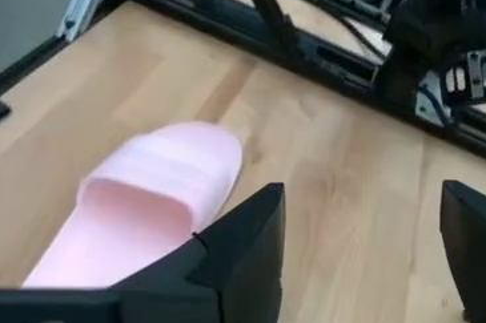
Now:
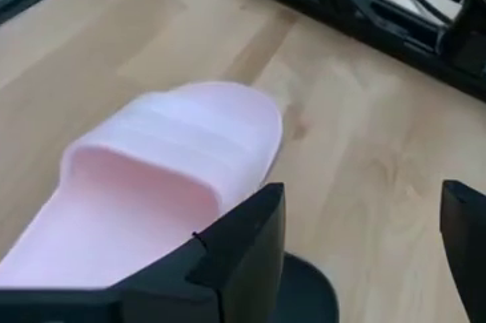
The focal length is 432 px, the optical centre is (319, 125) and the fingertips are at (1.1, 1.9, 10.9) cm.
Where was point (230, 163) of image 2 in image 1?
[202, 187]
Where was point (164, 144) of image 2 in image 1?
[152, 175]
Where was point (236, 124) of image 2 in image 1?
[205, 156]
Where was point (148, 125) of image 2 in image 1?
[140, 159]
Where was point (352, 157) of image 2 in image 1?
[298, 176]
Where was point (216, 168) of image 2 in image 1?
[192, 191]
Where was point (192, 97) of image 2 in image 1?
[172, 136]
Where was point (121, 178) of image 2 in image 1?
[121, 201]
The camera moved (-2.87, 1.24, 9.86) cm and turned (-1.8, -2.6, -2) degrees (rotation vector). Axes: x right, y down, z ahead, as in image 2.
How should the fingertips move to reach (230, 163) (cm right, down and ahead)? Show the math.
Same point in image 1: (202, 187)
Lens distortion: small
With the camera's turn undone = (202, 187) rotated by (1.8, 2.6, 2) degrees = (221, 169)
Parallax in x = 221 − 230 = -9 px, too small to triangulate
Depth by eye ≈ 24.2 cm
Right of the camera = (x − centre x) × depth / focal length = (230 − 319) × 24.2 / 432 = -5.0 cm
Down from the camera = (y − centre y) × depth / focal length = (163 − 125) × 24.2 / 432 = 2.1 cm
Offset = (right, down, depth) − fingertips = (-5.0, 2.1, 24.2) − (1.1, 1.9, 10.9) = (-6.1, 0.2, 13.3) cm
Is that point where the fingertips would close? no
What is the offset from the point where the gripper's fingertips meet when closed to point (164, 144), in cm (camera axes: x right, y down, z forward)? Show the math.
Same point in image 1: (152, 175)
Lens distortion: small, but the point shifts too little to triangulate reliably
Depth by eye ≈ 23.1 cm
Right of the camera = (x − centre x) × depth / focal length = (164 − 319) × 23.1 / 432 = -8.3 cm
Down from the camera = (y − centre y) × depth / focal length = (144 − 125) × 23.1 / 432 = 1.0 cm
Offset = (right, down, depth) − fingertips = (-8.3, 1.0, 23.1) − (1.1, 1.9, 10.9) = (-9.4, -0.9, 12.2) cm
Is that point where the fingertips would close? no
